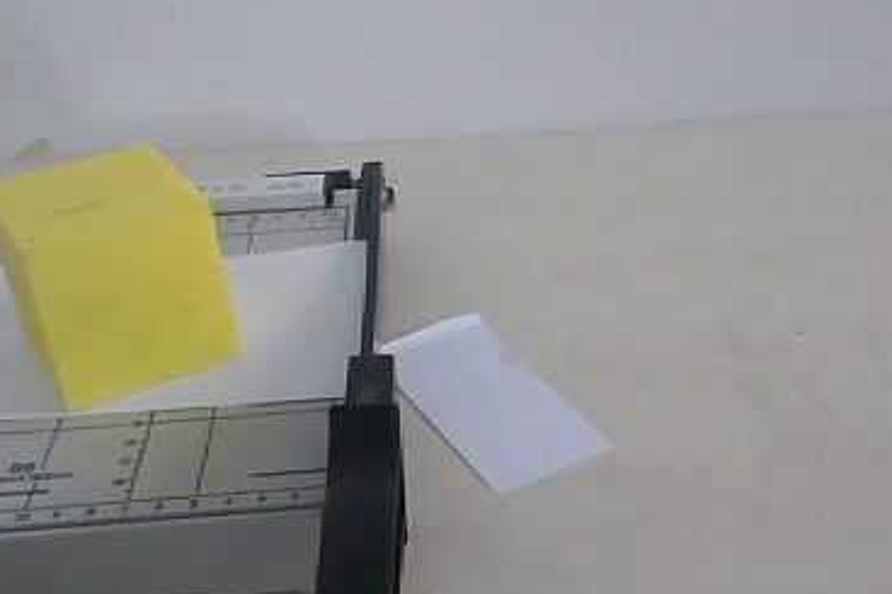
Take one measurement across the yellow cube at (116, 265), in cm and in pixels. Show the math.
Actual size ≈ 8.1 cm
Edge pixels: (81, 160), (155, 381)
Size in pixels = √((155 - 81)² + (381 - 160)²) = 233 px
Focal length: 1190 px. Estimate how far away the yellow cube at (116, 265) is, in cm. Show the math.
Depth = focal length × actual size / size in pixels = 1190 × 8.1 / 233 = 41.4 cm
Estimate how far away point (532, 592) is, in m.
0.378
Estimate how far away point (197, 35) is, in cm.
62.6
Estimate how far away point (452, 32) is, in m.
0.631
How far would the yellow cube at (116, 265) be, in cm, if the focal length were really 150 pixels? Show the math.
Depth = focal length × actual size / size in pixels = 150 × 8.1 / 233 = 5.2 cm
